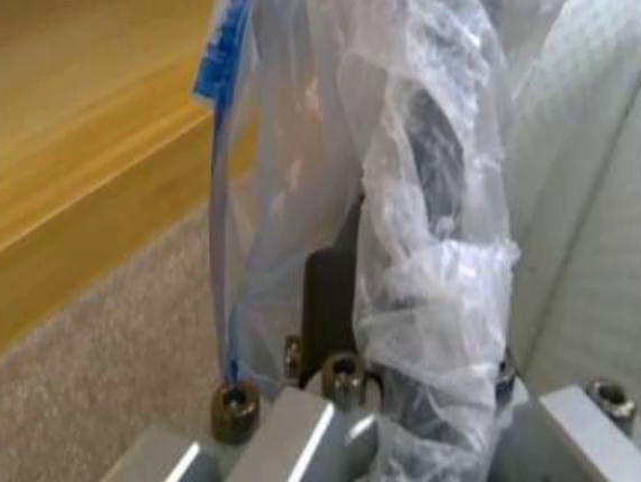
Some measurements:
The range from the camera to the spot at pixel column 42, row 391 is 42.1 cm.
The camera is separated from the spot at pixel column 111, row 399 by 43.0 cm.
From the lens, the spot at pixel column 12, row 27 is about 46.9 cm away.
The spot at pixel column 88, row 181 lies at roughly 41.2 cm from the camera.
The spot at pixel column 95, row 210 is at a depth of 42.1 cm.
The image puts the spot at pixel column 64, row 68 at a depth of 46.0 cm.
